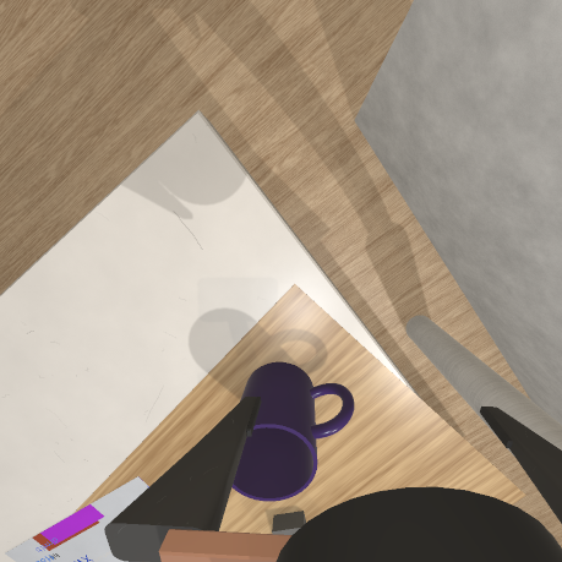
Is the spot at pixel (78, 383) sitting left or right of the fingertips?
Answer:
left
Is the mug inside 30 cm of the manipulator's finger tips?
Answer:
yes
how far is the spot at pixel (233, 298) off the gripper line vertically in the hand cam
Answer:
up 1.2 cm
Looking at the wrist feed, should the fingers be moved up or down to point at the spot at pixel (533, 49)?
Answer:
up
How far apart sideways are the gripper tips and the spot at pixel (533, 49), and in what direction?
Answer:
right 17.5 cm
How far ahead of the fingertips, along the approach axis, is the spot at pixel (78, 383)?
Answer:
10.8 cm
